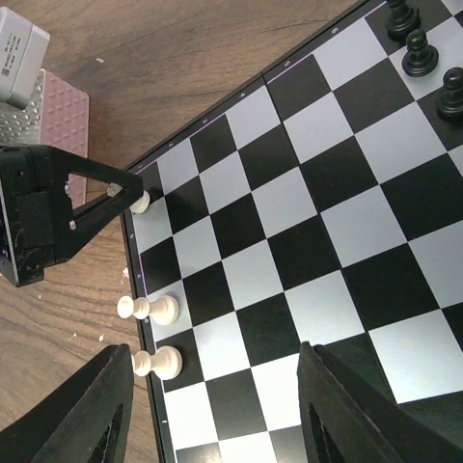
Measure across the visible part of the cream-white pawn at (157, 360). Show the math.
Real size ~ 1.6 cm
Endpoints: (157, 349), (157, 376)
Size in the image = 376 - 349 = 27 px
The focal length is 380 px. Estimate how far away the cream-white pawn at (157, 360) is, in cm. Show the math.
Depth = focal length * real size / size in the image = 380 * 1.6 / 27 = 22.5 cm
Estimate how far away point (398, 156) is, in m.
0.18
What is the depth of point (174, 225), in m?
0.26
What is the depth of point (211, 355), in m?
0.22
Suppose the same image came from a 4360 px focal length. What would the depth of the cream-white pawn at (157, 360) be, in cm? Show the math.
Depth = focal length * real size / size in the image = 4360 * 1.6 / 27 = 258.4 cm
